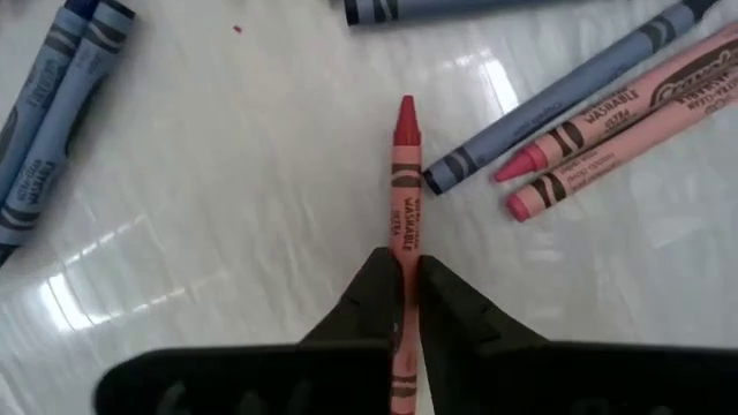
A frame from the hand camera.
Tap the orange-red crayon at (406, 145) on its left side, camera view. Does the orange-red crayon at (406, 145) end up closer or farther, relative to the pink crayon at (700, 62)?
closer
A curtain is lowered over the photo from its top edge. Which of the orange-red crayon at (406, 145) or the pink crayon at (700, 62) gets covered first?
the pink crayon
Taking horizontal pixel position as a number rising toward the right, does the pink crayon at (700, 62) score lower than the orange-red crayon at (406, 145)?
no
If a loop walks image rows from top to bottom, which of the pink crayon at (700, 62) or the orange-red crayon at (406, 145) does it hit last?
the orange-red crayon
